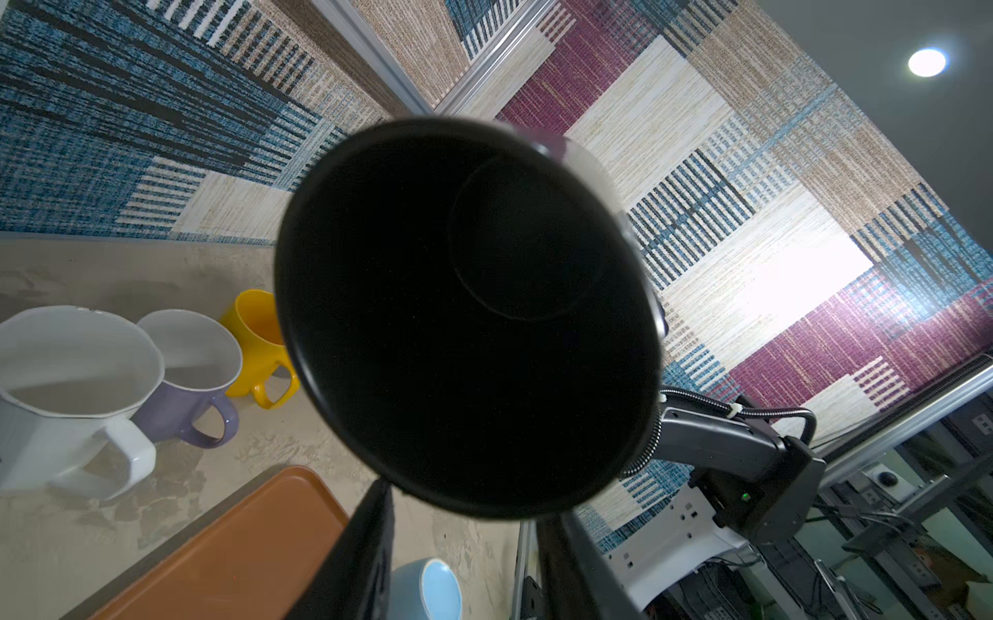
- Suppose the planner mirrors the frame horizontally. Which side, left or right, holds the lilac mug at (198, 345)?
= right
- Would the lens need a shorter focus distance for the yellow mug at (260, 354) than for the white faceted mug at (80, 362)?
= no
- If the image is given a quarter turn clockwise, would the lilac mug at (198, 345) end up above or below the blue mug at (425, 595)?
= above
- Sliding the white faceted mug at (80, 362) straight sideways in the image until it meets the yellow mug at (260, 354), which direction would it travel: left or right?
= right
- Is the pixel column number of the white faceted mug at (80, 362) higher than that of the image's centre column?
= no
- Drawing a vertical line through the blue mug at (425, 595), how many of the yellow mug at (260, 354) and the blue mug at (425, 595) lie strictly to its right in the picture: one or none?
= none
